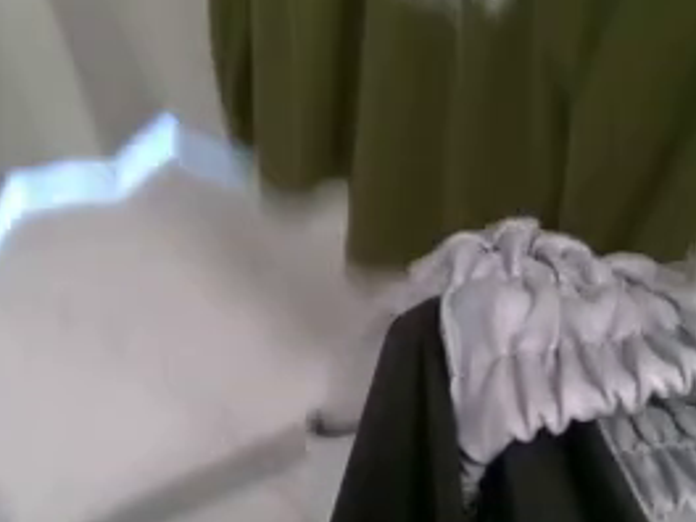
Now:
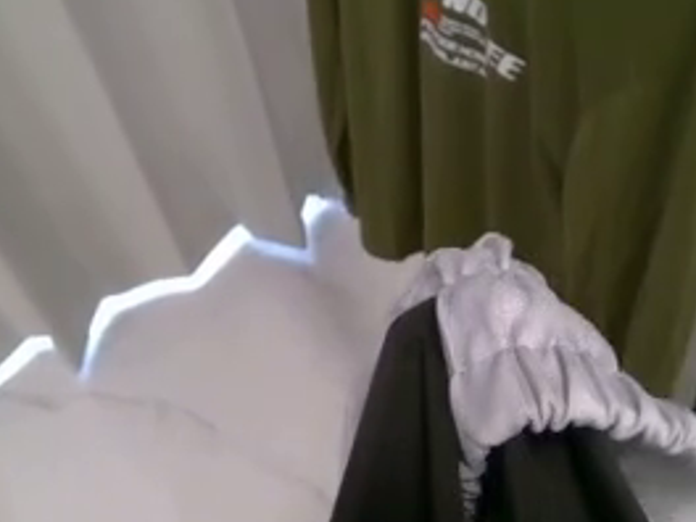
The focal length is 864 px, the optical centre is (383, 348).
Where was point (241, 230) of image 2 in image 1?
[168, 125]
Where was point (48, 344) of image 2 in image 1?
out of view
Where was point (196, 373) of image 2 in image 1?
[105, 280]
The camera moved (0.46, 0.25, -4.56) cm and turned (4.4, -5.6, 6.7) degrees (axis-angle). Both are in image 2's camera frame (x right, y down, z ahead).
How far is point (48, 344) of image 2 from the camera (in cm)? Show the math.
Match in image 1: out of view, so can't triangulate
Depth: about 140.7 cm
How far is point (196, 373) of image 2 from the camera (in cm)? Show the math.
Match in image 1: (105, 280)
Lens distortion: small
Without the rotation = (105, 280) rotated by (-4.4, 5.6, -6.7) degrees = (194, 374)
Parallax in x = 194 - 196 = -2 px, too small to triangulate
Depth: about 138.2 cm
